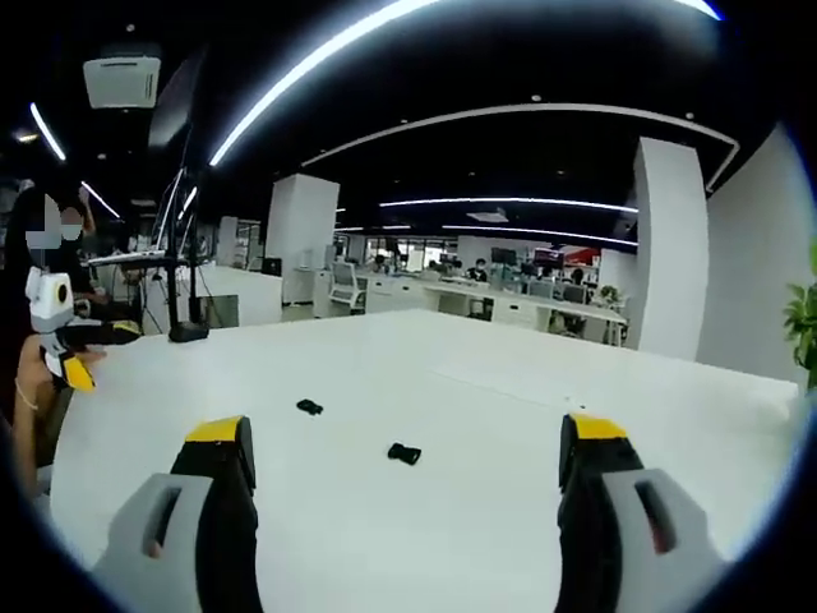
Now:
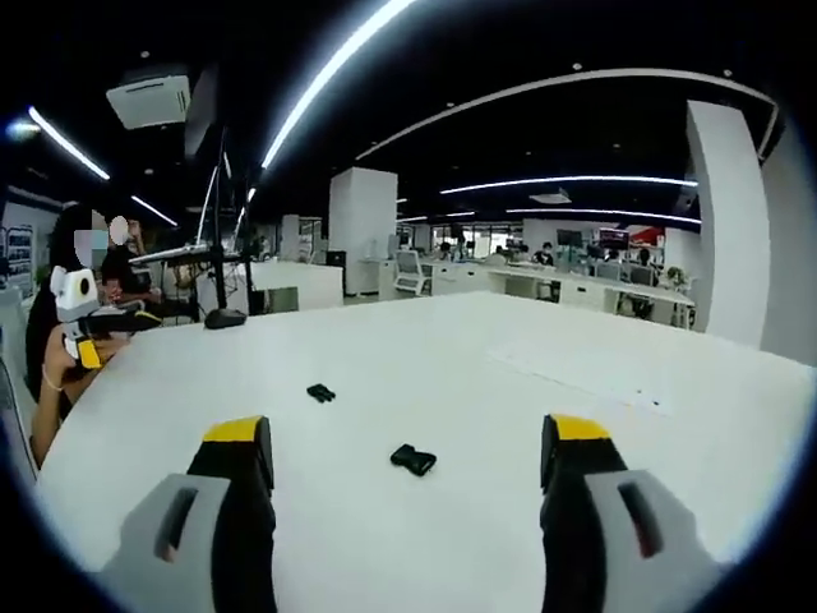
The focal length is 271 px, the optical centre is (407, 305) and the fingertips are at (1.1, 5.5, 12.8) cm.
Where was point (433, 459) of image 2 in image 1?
[419, 452]
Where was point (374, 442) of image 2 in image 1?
[363, 443]
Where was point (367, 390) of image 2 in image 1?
[346, 404]
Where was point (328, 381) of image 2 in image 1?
[310, 395]
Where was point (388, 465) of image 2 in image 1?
[384, 459]
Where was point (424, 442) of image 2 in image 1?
[408, 439]
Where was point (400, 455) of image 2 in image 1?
[393, 451]
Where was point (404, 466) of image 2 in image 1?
[397, 459]
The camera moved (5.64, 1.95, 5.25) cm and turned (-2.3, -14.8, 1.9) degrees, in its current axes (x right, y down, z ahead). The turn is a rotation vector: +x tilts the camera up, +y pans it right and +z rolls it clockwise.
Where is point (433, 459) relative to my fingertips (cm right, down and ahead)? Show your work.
Match in image 1: (419, 452)
Lens distortion: significant, but it mostly cancels in the depth
Corrected for the turn = (419, 452) rotated by (2.3, 14.8, -1.9) degrees = (495, 443)
Shift in x = 495 - 433 = 62 px
Pixels from centre = 495 - 407 = 88 px
Depth = (focal length · move right - pixels from centre · move ahead) / shift = (271 · 5.64 - 88 · 5.25) / 62 = (1528.44 - 462) / 62 = 1066.44 / 62 = 17.2 cm
Right of the camera ≈ 1.9 cm
Down from the camera ≈ 11.1 cm
From the fingertips = (right, down, depth) - fingertips = (1.9, 11.1, 17.2) - (1.1, 5.5, 12.8) = (0.8, 5.6, 4.4) cm
Between the fingers? no
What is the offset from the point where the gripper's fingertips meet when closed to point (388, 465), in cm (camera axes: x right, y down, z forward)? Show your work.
Match in image 1: (384, 459)
Lens distortion: significant, but it mostly cancels in the depth
Corrected for the turn = (384, 459) rotated by (2.3, 14.8, -1.9) degrees = (459, 446)
Shift in x = 459 - 388 = 71 px
Pixels from centre = 459 - 407 = 52 px
Depth = (focal length · move right - pixels from centre · move ahead) / shift = (271 · 5.64 - 52 · 5.25) / 71 = (1528.44 - 273) / 71 = 1255.44 / 71 = 17.7 cm
Right of the camera ≈ -1.4 cm
Down from the camera ≈ 12.1 cm
From the fingertips = (right, down, depth) - fingertips = (-1.4, 12.1, 17.7) - (1.1, 5.5, 12.8) = (-2.5, 6.6, 4.9) cm
Between the fingers? no
